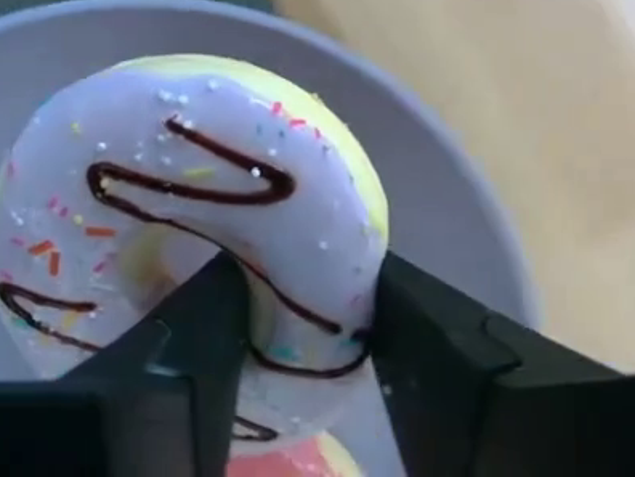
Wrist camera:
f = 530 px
If I poke the left side of the white-iced sprinkled donut at (186, 220), as seen in the image, does it move closer to the white sprinkled donut at (305, 307)?
=> Yes.
Cutting a strip off one side of this photo to lose the white sprinkled donut at (305, 307) but keep the white-iced sprinkled donut at (186, 220), which side should I cut, right or left?
=> Right.
